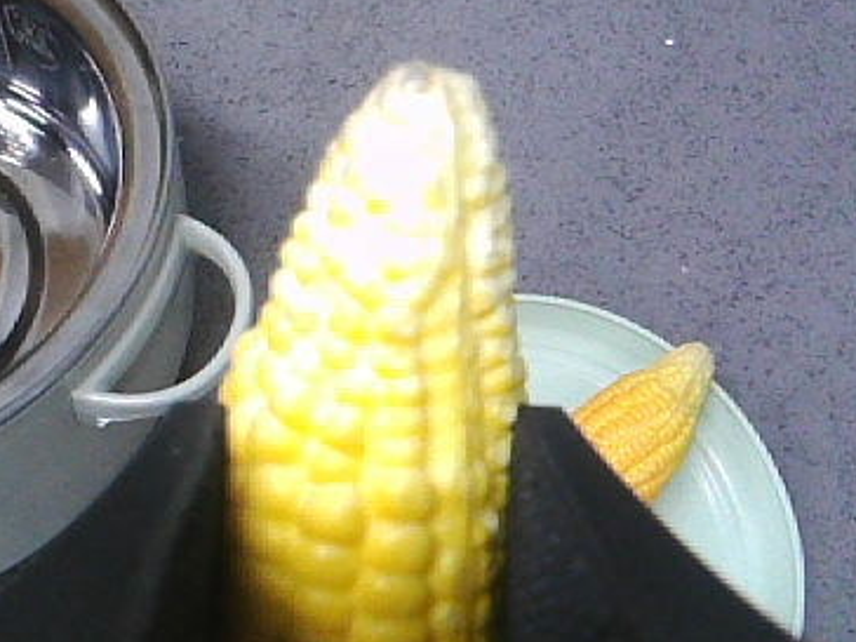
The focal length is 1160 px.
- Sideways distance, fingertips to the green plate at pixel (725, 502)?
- 139 millimeters to the right
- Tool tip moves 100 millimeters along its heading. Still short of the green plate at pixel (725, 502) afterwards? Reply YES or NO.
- YES
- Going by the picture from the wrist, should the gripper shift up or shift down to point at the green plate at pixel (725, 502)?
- down
